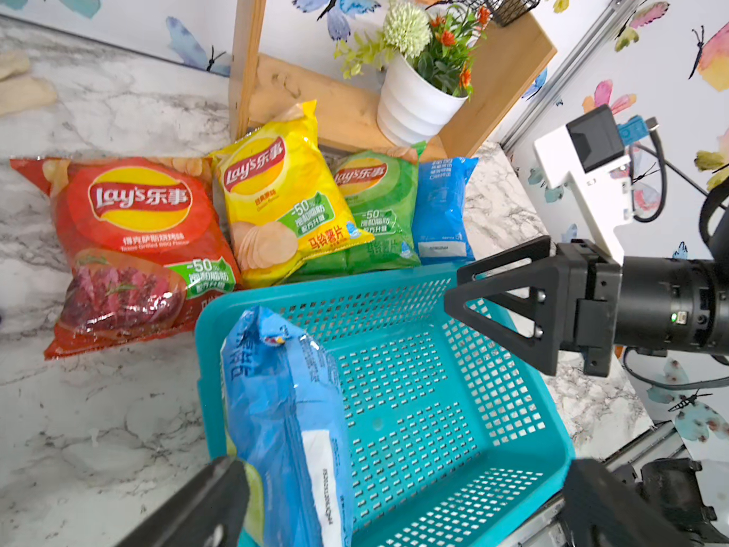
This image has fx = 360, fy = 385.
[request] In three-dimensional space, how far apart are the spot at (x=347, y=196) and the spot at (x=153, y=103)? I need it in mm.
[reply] Around 296 millimetres, point to point.
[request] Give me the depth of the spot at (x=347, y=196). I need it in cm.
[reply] Approximately 47 centimetres.
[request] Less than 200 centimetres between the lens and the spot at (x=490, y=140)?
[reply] yes
